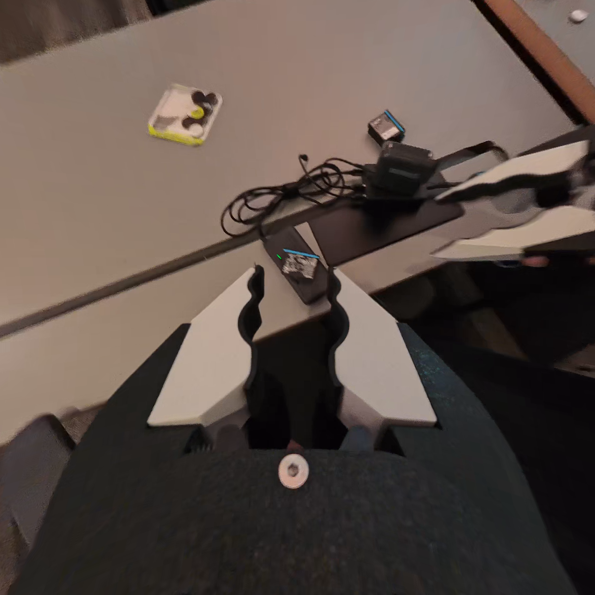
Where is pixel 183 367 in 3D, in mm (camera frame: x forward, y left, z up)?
(76, 35, -21)

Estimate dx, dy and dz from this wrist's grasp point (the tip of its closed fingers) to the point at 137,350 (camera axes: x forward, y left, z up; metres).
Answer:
(0.239, 0.251, -0.097)

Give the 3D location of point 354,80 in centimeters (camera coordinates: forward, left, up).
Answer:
(50.1, -11.5, 43.6)

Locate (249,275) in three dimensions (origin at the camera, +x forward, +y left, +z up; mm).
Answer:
(126, 24, 11)

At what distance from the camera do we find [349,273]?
0.411 metres

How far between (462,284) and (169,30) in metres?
1.240

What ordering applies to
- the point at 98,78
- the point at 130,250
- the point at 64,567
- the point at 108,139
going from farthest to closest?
1. the point at 98,78
2. the point at 108,139
3. the point at 130,250
4. the point at 64,567

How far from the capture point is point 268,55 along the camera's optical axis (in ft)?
1.715

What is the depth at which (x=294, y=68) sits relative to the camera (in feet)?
1.683

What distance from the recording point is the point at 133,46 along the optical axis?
53.9cm

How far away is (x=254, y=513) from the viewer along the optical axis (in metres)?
0.044

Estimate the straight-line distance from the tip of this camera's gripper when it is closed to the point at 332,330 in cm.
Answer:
27.8

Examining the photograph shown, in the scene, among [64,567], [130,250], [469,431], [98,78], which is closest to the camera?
[64,567]

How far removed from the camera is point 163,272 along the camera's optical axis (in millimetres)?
420

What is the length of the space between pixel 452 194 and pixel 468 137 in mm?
337

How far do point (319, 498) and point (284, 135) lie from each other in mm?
553

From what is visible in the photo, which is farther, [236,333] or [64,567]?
[236,333]

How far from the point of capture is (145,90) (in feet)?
1.676

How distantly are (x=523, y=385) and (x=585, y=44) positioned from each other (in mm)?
681

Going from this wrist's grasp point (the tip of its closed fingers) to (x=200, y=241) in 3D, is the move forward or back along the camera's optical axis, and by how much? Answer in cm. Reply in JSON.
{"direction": "forward", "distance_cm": 27.9}

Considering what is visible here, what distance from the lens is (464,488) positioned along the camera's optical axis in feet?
0.166

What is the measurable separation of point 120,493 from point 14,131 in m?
0.782

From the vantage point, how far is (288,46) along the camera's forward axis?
52.7 centimetres

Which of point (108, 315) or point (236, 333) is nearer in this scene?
point (236, 333)

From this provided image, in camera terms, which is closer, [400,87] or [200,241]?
[200,241]

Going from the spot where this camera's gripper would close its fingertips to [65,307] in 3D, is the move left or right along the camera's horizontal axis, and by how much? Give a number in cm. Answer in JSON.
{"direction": "left", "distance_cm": 38.1}

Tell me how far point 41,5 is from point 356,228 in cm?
266.6
